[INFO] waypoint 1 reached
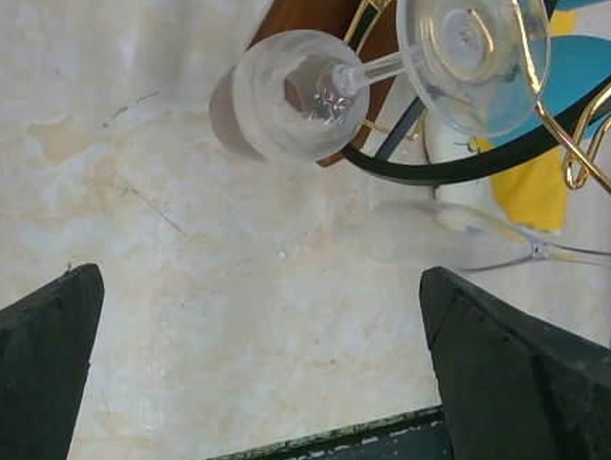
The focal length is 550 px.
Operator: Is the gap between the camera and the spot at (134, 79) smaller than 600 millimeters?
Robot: yep
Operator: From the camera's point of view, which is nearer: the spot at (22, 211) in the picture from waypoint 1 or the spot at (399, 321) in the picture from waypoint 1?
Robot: the spot at (22, 211) in the picture from waypoint 1
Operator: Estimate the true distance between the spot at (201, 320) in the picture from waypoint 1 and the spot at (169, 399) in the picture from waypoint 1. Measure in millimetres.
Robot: 64 millimeters
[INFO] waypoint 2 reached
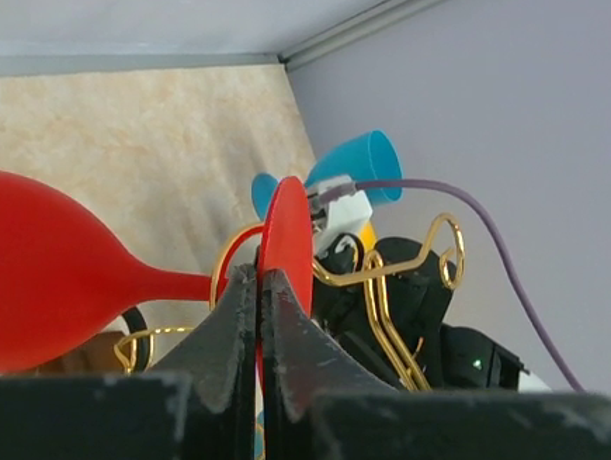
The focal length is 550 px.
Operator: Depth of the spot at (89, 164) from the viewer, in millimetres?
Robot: 475 millimeters
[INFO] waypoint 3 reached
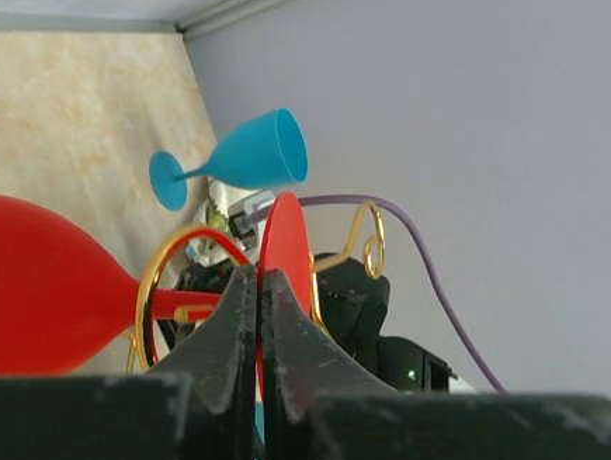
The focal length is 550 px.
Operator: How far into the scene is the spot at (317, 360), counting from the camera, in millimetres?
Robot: 86 millimeters
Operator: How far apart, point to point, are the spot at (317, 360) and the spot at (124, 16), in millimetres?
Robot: 667 millimeters
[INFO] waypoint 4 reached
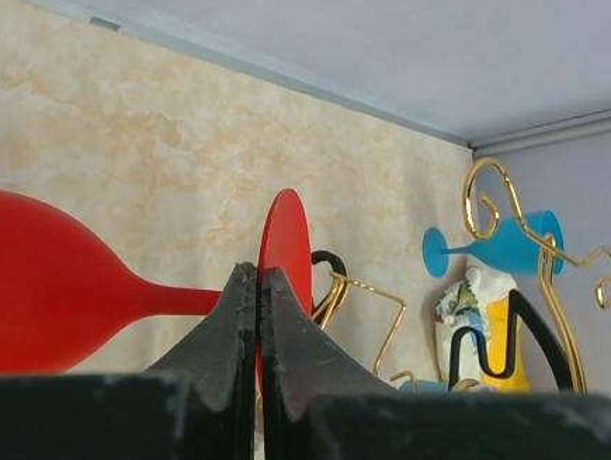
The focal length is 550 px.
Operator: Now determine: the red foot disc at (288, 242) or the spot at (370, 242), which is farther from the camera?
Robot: the spot at (370, 242)
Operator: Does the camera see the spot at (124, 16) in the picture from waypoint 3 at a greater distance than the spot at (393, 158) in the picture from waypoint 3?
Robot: nope
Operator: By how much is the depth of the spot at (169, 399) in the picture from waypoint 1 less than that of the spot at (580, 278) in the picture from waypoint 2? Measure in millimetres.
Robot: 373 millimeters
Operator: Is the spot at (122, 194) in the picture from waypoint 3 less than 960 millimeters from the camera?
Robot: yep
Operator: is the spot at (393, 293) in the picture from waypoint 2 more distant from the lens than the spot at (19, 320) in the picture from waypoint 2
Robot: yep
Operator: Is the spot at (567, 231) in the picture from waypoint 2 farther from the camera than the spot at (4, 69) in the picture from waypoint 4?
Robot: yep
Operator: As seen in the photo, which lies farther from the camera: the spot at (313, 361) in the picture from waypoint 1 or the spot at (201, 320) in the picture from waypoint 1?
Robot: the spot at (313, 361) in the picture from waypoint 1
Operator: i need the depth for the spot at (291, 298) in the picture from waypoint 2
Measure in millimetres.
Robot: 118 millimeters
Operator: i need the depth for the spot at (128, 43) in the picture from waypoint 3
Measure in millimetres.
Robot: 626 millimeters
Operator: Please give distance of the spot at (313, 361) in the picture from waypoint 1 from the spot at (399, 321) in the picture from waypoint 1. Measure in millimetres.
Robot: 110 millimeters
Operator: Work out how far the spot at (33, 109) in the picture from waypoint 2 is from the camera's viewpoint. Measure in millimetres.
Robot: 436 millimeters
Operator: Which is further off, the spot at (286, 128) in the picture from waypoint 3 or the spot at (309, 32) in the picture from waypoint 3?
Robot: the spot at (309, 32) in the picture from waypoint 3
